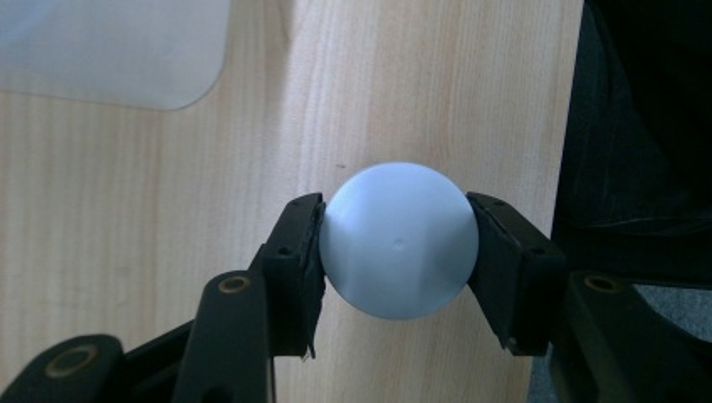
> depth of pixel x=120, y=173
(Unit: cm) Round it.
approximately 17 centimetres
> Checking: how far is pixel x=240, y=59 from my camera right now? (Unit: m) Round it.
approximately 0.16 metres
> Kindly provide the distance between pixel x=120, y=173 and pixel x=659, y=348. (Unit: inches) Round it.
approximately 8 inches
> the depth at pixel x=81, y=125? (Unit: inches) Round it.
approximately 7 inches
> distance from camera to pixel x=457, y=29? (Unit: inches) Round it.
approximately 6 inches
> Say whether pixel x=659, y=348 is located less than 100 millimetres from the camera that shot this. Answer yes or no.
yes
